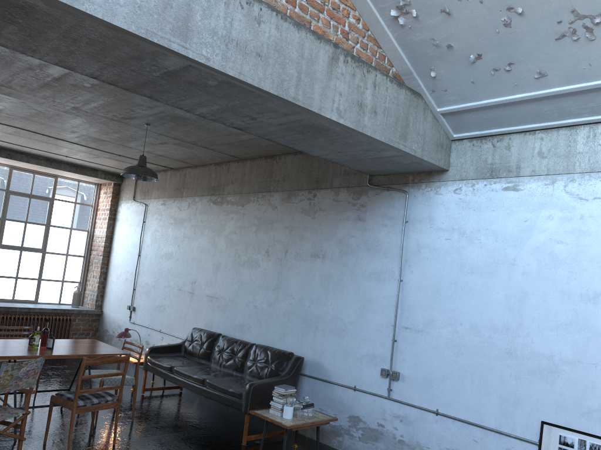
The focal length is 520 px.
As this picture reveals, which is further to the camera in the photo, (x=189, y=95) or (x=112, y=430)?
(x=112, y=430)

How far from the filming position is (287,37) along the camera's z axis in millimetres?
4132

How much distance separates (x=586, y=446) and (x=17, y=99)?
291 inches

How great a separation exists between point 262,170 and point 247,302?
6.84ft

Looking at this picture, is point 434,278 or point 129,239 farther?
point 129,239

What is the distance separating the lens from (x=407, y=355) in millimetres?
5898

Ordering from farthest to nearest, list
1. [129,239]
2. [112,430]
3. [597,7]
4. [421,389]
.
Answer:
[129,239] > [112,430] > [421,389] > [597,7]

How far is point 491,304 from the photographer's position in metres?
5.29

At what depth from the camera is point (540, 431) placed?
4.75m

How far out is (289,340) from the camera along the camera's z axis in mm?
7259

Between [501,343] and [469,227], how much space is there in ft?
4.08

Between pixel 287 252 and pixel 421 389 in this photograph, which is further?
pixel 287 252

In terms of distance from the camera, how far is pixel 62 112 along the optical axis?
7073 millimetres

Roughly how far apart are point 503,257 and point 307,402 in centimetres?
282

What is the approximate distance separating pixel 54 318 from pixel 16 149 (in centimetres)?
348

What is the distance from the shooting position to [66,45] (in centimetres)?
354

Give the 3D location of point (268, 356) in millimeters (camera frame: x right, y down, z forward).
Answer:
(-429, 1767, 6978)

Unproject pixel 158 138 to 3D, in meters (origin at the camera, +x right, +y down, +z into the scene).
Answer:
(-2.17, -1.32, 7.93)

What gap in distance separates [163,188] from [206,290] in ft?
8.84

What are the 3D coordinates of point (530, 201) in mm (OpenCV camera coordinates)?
(2286, -236, 5164)

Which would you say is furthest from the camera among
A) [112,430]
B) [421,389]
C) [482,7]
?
[112,430]

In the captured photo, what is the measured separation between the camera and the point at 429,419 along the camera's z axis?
5585 mm

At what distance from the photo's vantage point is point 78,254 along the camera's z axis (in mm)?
12005
